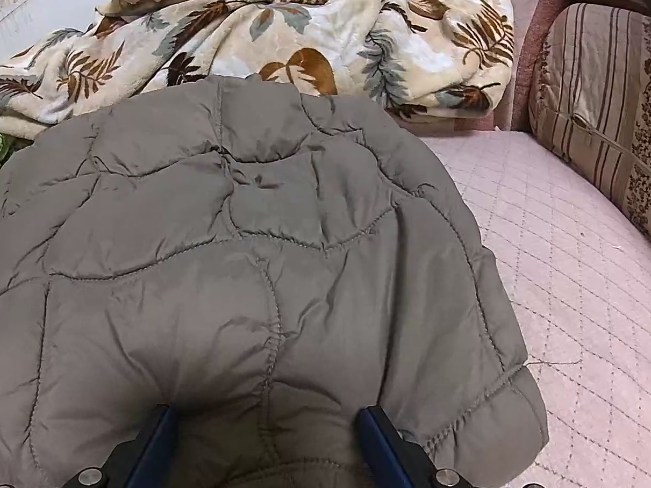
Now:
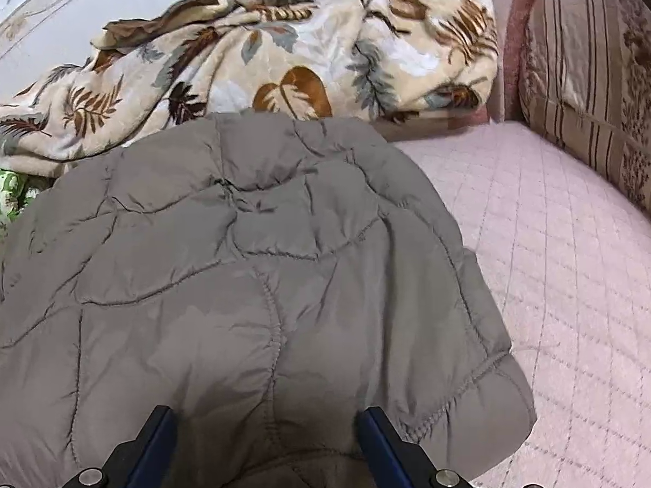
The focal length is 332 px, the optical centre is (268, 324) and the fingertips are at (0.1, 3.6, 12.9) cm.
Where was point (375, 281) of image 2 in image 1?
[384, 279]
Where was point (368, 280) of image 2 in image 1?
[379, 278]
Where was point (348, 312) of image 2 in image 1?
[354, 311]
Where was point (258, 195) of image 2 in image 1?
[257, 169]
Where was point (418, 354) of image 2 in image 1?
[428, 362]
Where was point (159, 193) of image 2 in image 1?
[147, 156]
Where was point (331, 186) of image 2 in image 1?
[339, 167]
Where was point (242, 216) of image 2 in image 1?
[240, 190]
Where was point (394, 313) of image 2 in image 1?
[403, 315]
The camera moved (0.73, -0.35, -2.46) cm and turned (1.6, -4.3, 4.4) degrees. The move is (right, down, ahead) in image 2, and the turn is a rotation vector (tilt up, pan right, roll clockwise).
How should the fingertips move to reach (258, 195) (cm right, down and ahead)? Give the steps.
Match in image 1: (257, 169)
Lens distortion: too large to triangulate
Estimated depth ≈ 20.6 cm
Right of the camera ≈ -0.7 cm
Down from the camera ≈ -8.4 cm
Offset = (right, down, depth) - fingertips = (-0.7, -8.4, 20.6) - (0.1, 3.6, 12.9) = (-0.8, -12.0, 7.7) cm
Between the fingers? no
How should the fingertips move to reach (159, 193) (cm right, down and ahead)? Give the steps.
Match in image 1: (147, 156)
Lens distortion: too large to triangulate
Estimated depth ≈ 21.5 cm
Right of the camera ≈ -7.8 cm
Down from the camera ≈ -9.3 cm
Offset = (right, down, depth) - fingertips = (-7.8, -9.3, 21.5) - (0.1, 3.6, 12.9) = (-7.9, -12.9, 8.6) cm
Between the fingers? no
